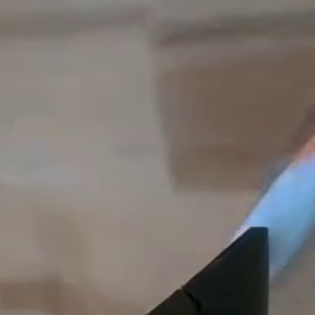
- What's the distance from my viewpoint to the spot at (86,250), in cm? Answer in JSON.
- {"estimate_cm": 14.8}
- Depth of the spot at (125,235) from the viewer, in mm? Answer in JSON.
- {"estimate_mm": 140}
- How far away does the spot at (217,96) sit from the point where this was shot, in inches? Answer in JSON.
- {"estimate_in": 4.4}
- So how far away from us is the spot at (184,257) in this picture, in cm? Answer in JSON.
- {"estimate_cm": 13.5}
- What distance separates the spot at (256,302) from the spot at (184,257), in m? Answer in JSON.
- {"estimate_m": 0.057}
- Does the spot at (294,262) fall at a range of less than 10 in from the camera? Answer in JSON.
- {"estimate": true}
